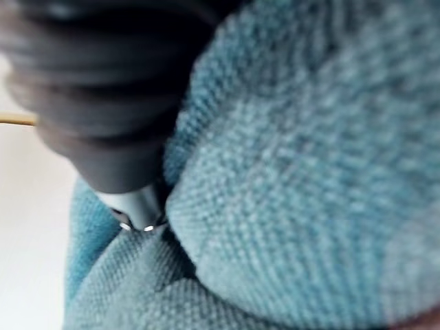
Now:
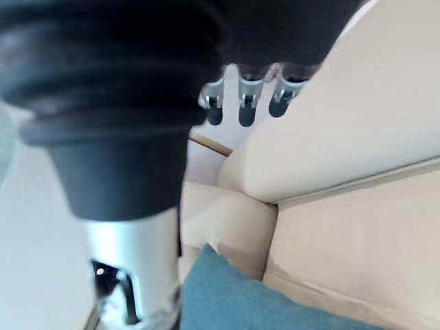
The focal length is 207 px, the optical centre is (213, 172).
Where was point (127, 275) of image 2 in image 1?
moved
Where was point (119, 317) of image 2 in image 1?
moved
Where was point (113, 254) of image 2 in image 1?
moved
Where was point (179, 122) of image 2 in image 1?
on the gripper
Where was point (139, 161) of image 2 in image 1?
on the gripper
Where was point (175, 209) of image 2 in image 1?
on the gripper
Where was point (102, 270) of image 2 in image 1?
on the gripper
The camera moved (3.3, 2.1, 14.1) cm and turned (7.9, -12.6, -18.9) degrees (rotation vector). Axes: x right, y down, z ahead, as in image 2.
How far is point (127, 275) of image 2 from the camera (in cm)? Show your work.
Match in image 1: it moved, so can't triangulate
Depth ≈ 6.6 cm
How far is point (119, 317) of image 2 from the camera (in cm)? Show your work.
Match in image 1: it moved, so can't triangulate
Depth ≈ 6.6 cm
